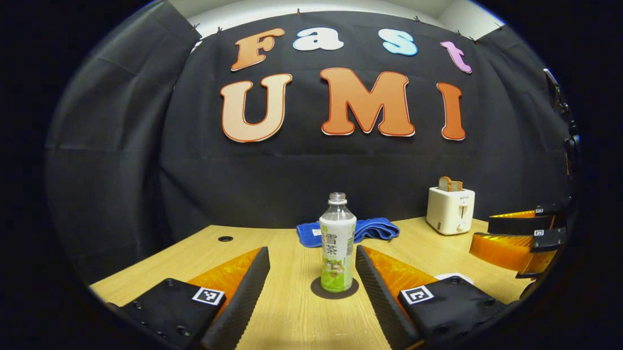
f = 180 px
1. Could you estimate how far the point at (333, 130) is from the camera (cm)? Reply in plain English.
The point at (333, 130) lies at roughly 59.8 cm from the camera.
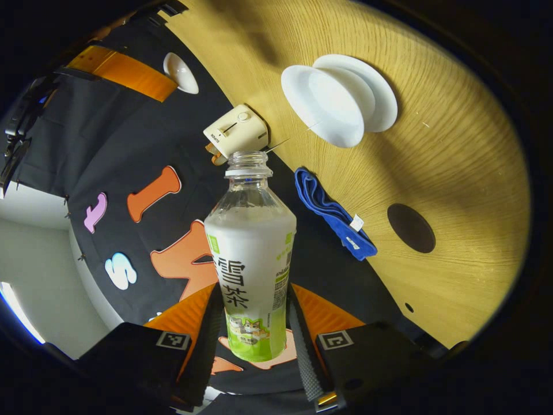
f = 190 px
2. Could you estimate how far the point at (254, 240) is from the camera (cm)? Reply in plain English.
The point at (254, 240) lies at roughly 8.6 cm from the camera.
